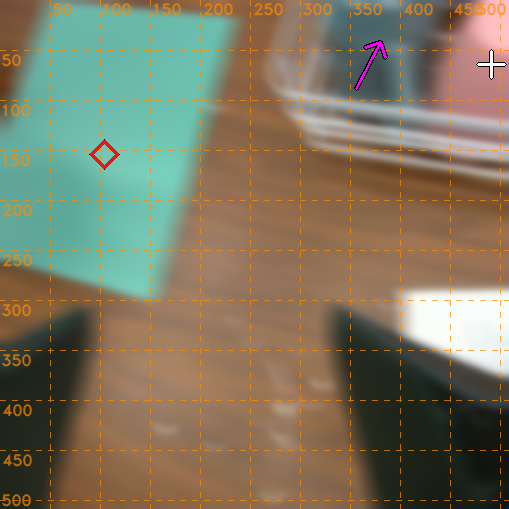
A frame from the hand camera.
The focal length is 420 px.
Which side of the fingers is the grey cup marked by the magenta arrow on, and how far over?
Right by 109 mm

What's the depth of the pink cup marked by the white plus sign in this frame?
Roughly 244 mm

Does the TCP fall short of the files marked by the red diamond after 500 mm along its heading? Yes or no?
No

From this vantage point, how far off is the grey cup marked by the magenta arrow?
Roughly 275 mm

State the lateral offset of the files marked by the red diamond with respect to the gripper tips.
Left by 118 mm

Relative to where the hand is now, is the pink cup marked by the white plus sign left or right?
Right

